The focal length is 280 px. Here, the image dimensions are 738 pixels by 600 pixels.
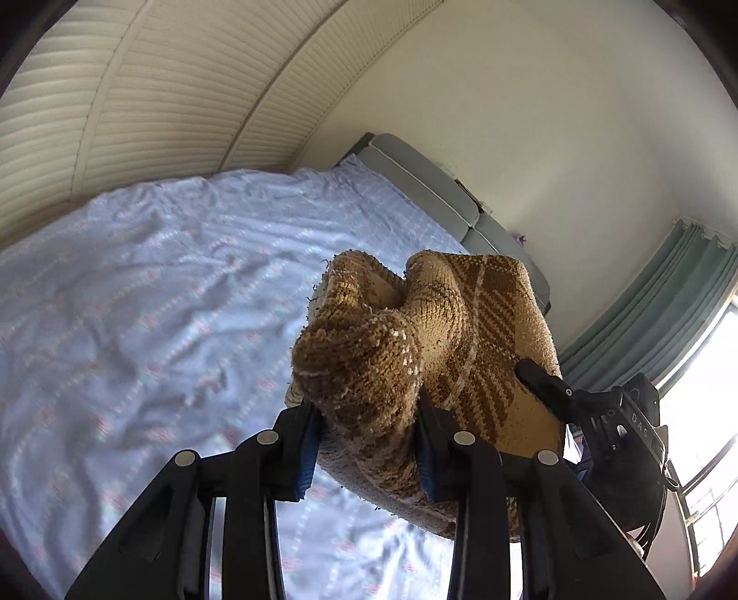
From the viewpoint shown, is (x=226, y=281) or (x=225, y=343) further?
(x=226, y=281)

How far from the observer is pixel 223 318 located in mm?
324

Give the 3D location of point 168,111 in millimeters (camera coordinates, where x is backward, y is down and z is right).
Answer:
(-665, -764, -743)

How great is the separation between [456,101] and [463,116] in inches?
5.17

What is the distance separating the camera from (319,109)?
1.686 metres

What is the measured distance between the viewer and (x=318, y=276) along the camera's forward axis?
517 millimetres

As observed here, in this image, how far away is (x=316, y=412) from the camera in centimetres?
8.9

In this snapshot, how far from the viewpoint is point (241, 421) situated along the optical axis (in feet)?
0.826

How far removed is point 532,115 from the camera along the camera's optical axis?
5.066 feet

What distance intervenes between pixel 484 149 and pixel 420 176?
25.12 inches

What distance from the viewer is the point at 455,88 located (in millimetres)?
1587

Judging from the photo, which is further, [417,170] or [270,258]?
[417,170]

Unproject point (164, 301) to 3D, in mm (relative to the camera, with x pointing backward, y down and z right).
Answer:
(-278, -15, -239)

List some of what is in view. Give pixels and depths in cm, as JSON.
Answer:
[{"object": "grey headboard", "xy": [429, 194], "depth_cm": 172.9}]

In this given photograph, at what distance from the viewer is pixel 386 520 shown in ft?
0.865

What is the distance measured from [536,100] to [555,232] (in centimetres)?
113.7

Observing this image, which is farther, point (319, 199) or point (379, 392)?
point (319, 199)

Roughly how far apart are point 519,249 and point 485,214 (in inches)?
14.60
